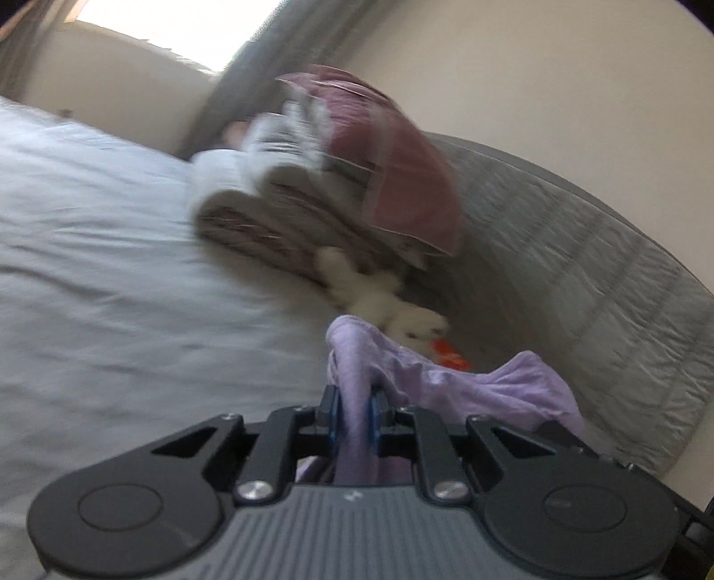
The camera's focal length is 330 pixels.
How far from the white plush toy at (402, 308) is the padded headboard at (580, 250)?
About 53.9 centimeters

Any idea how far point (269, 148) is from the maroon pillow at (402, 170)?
About 38.3 centimeters

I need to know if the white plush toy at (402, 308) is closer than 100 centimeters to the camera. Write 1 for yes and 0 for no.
1

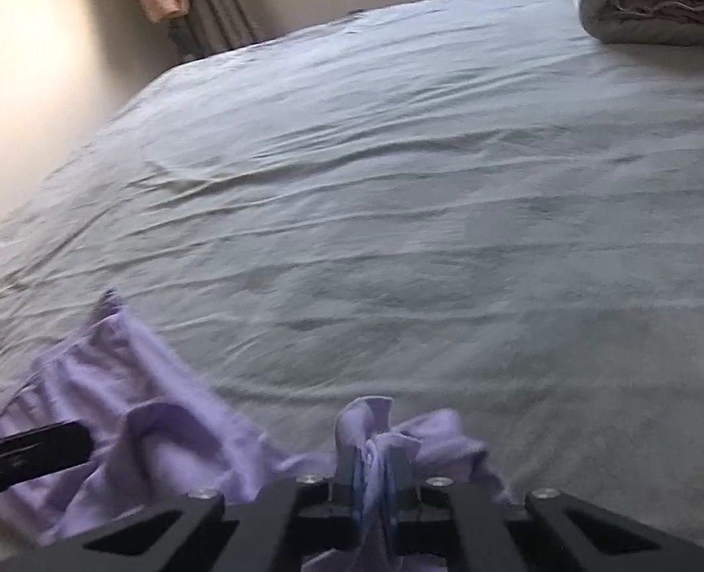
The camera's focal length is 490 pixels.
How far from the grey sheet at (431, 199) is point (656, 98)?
About 27.4 centimeters

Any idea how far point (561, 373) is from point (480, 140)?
About 28.0 centimeters

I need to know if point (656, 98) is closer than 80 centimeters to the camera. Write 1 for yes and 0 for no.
1

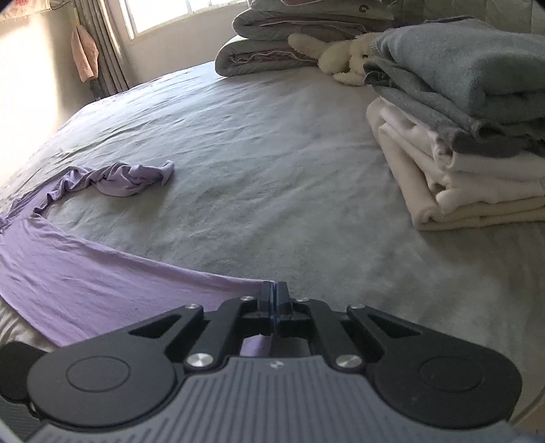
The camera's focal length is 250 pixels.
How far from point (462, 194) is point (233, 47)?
About 79.7 centimeters

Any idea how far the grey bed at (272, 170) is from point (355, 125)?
About 14.9 centimeters

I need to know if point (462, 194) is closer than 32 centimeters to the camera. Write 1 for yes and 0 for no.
1

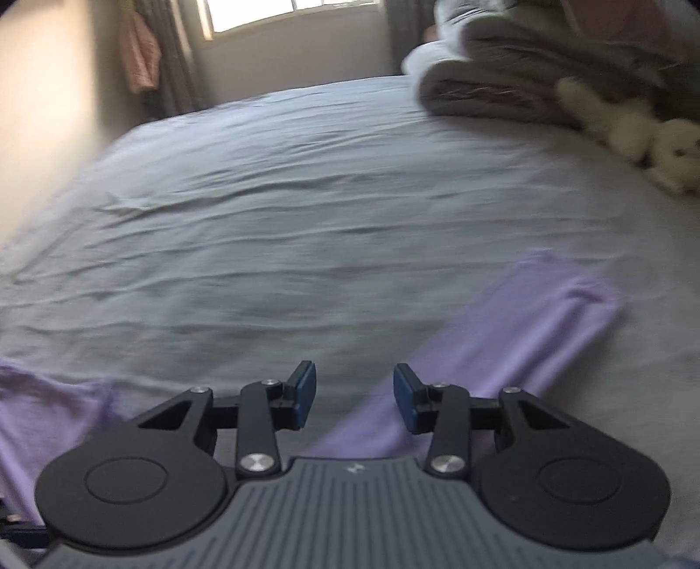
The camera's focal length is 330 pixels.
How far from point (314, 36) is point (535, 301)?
About 238.0 centimeters

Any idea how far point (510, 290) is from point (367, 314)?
About 10.7 centimeters

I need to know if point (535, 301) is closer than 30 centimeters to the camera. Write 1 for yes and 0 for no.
1

